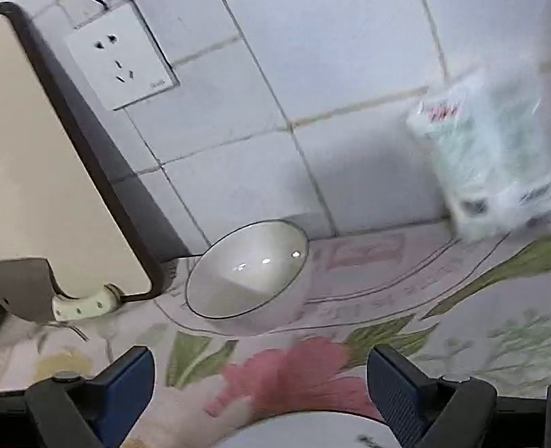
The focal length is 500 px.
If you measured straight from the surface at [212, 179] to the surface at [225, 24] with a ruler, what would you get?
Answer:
0.17 m
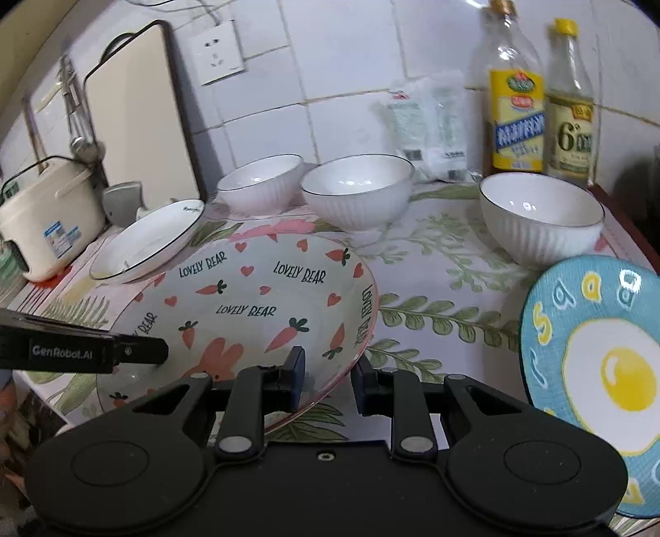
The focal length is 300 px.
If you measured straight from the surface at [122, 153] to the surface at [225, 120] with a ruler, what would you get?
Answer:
0.25 m
